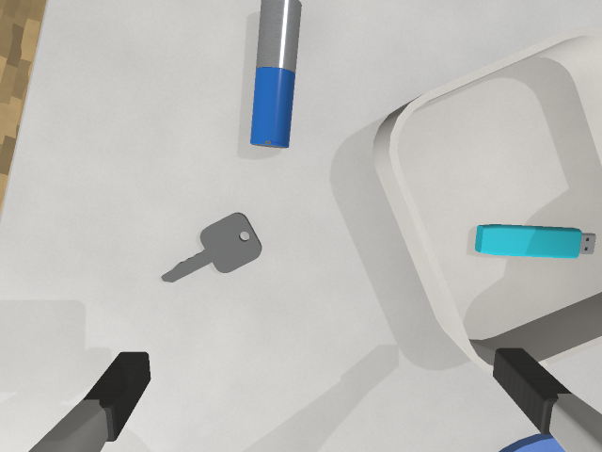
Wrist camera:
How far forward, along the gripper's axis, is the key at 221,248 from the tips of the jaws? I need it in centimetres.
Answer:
4 centimetres
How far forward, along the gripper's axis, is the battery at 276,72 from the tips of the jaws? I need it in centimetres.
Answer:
4 centimetres
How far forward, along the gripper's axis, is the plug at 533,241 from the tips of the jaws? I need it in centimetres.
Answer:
4 centimetres
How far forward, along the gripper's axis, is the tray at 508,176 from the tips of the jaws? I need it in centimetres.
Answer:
5 centimetres
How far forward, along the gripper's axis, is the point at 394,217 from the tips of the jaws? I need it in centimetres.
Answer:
5 centimetres
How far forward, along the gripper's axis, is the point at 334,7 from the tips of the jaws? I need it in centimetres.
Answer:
5 centimetres
